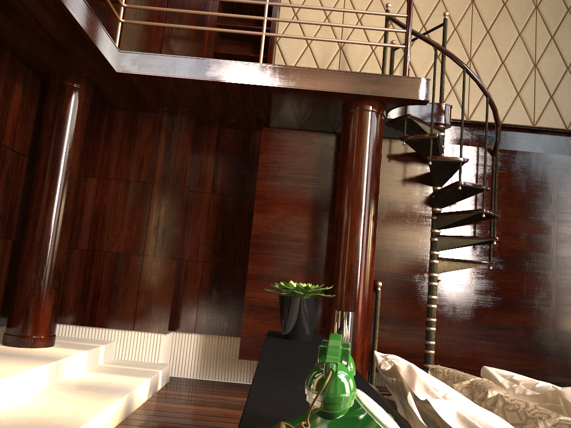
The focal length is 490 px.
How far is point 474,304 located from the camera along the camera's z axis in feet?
12.2

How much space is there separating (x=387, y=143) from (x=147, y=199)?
2016 mm

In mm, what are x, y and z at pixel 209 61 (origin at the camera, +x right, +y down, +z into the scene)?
(-534, -1069, 3468)

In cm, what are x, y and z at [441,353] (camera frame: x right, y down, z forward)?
(115, 103, 366)

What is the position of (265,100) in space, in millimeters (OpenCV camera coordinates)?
(-153, -853, 3718)

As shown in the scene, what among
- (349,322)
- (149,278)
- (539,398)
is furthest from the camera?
(149,278)

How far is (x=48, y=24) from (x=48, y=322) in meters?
1.93

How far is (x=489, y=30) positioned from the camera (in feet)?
15.2

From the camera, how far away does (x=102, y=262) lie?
159 inches

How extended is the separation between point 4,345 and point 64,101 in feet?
5.66

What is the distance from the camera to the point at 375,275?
3.74 metres

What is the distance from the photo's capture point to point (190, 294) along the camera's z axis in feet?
14.0

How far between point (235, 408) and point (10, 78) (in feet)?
8.79

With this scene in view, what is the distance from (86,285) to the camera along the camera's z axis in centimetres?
402

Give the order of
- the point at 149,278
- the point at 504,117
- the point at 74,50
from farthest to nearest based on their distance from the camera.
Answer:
the point at 504,117
the point at 149,278
the point at 74,50

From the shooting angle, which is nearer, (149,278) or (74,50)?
(74,50)

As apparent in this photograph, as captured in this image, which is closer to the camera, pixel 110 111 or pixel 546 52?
pixel 110 111

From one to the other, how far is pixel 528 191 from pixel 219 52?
9.20 feet

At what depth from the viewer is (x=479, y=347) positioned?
12.0 feet

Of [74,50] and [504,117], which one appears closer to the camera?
[74,50]

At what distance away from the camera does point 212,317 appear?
4.23 m

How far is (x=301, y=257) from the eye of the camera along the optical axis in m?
3.76

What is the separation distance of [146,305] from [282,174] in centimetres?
153
